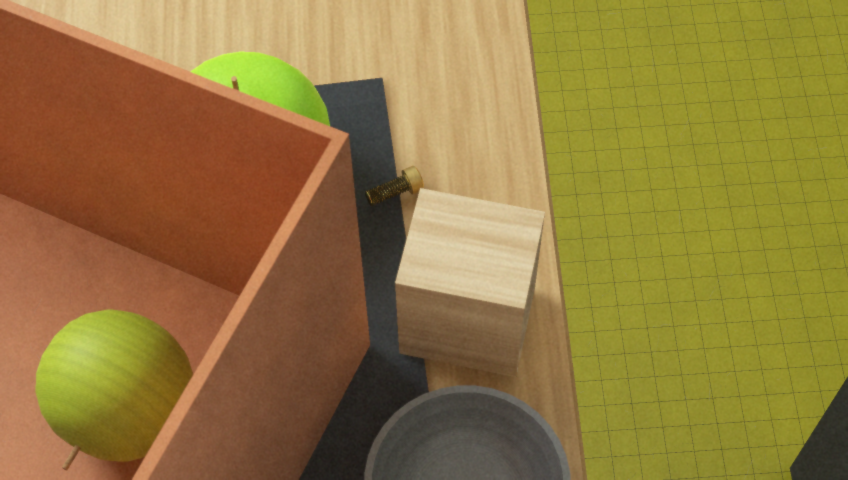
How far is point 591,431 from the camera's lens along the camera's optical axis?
154.0 centimetres

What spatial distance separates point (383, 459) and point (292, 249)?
14.4 cm

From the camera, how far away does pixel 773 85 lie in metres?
1.75

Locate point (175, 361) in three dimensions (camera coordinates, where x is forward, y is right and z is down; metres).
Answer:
(0.571, -0.099, 0.048)

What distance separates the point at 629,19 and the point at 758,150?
24.0 centimetres

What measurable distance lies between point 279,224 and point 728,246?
116.4 cm

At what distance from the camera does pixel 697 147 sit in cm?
171.0

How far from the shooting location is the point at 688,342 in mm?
1589

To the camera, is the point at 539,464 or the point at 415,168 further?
the point at 415,168

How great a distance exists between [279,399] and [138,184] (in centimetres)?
11.8

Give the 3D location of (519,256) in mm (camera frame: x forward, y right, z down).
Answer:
(572, 38, 7)

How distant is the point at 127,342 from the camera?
0.56 meters

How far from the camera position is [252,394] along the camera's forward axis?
49.0cm

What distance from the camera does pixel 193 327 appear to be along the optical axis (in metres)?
0.63

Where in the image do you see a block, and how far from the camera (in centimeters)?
[468, 281], 56.7 centimeters

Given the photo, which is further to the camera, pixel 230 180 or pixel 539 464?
pixel 539 464

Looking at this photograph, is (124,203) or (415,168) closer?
(124,203)

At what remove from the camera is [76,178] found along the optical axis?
0.61 metres
